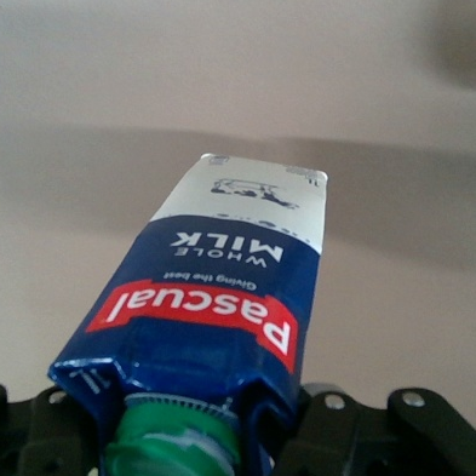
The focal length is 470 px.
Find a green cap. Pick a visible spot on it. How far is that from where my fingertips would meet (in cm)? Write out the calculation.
Where the fingertips would meet: pixel (203, 374), depth: about 16.4 cm
Green cap: pixel (175, 449), depth: about 9.7 cm
Forward = object depth - fingertip depth = 9.7 - 16.4 = -6.7 cm
Right of the fingertips: about -0.2 cm
Down from the fingertips: about -1.0 cm
Distance = sqrt(forward^2 + right^2 + down^2) = sqrt((-6.7)^2 + (-0.2)^2 + (-1.0)^2) = 6.8 cm
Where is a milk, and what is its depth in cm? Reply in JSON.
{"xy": [229, 265], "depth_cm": 13.2}
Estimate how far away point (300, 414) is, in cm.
11.0
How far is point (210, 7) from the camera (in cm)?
32.3
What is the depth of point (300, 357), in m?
0.118
